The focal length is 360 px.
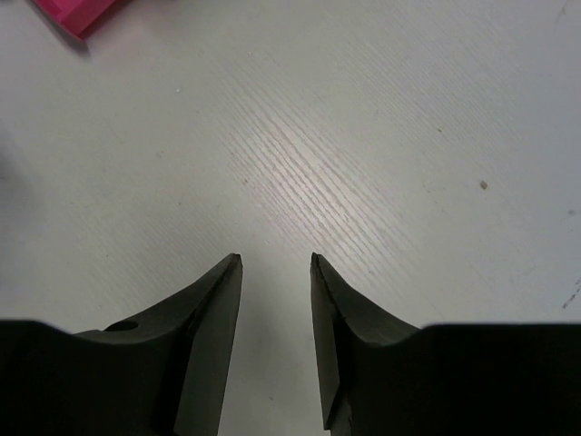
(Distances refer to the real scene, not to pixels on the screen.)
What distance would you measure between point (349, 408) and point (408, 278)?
0.220m

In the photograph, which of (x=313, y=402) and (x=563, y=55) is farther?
(x=563, y=55)

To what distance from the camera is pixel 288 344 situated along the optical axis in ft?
0.878

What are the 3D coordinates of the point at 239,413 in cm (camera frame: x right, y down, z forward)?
(-3.8, 14.2, 26.3)

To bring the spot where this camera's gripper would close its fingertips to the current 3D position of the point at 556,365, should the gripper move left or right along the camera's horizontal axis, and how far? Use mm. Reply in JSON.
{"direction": "right", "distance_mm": 30}

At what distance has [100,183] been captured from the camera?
10.72 inches

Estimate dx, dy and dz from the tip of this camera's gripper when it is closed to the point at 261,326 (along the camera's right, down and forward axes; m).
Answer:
(-0.015, 0.061, 0.119)

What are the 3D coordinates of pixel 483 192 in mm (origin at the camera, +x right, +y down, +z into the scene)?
(152, -25, 279)

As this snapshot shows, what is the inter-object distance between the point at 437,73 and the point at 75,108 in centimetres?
28.9

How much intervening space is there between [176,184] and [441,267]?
0.215 m

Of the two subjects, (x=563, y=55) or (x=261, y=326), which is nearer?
(x=261, y=326)

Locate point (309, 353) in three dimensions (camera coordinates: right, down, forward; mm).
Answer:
(14, 98, 267)

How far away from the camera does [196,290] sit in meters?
0.102

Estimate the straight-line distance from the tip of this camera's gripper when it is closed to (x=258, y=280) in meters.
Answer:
0.125

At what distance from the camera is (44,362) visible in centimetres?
3.6

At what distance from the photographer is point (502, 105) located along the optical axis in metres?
0.284

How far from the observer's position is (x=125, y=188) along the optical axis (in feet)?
0.894

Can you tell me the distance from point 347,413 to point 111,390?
4.4cm

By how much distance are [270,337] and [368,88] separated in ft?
0.685

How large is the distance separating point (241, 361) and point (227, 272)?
0.564ft

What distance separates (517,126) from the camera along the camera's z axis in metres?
0.283

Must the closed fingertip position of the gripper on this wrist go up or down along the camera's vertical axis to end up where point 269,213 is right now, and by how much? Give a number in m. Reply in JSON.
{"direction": "up", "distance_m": 0.024}

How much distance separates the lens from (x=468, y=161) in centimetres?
28.0

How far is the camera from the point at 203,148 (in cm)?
27.6

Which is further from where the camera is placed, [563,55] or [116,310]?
[563,55]
